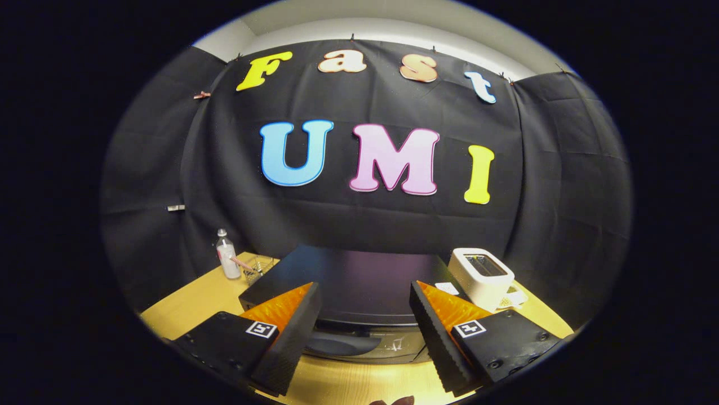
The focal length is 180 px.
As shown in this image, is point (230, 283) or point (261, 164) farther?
point (261, 164)

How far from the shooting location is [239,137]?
68.7cm

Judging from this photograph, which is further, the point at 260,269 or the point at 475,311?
the point at 260,269

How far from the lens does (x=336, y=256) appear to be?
345 millimetres

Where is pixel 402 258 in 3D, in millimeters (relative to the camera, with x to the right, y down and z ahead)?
(86, 128, 347)

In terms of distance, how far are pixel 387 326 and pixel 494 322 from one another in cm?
14.8

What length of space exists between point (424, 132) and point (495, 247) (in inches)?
29.40

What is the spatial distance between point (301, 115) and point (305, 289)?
0.793 metres

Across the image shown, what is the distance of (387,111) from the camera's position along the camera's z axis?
0.697m

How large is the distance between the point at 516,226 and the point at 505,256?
0.207 meters

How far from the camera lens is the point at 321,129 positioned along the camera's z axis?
2.311ft

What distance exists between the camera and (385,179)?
2.369ft

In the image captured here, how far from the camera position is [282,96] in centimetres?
67.4

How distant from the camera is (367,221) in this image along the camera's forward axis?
0.734 meters

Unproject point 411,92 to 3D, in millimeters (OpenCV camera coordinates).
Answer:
(234, -586, 687)

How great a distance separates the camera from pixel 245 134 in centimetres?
68.8

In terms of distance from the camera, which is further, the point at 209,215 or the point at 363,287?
the point at 209,215
